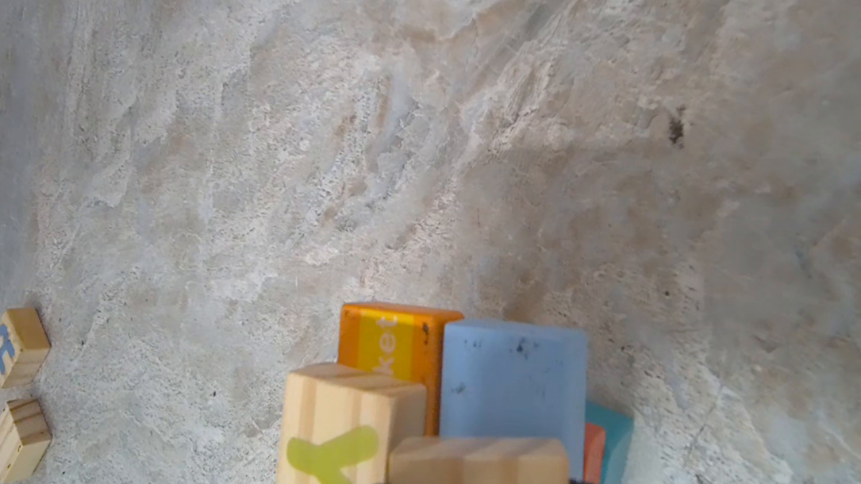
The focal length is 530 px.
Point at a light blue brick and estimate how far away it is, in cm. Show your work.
Pixel: (513, 378)
Edges: (440, 393), (586, 403)
Apparent size = sqrt((586 - 440)^2 + (403 - 393)^2) = 146 px
True size: about 3.1 cm
Depth = focal length * true size / apparent size = 530 * 3.1 / 146 = 11.3 cm
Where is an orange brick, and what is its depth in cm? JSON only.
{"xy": [397, 345], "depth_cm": 12.2}
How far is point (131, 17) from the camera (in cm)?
29.5
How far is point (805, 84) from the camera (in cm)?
14.1
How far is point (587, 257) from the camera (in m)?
0.165
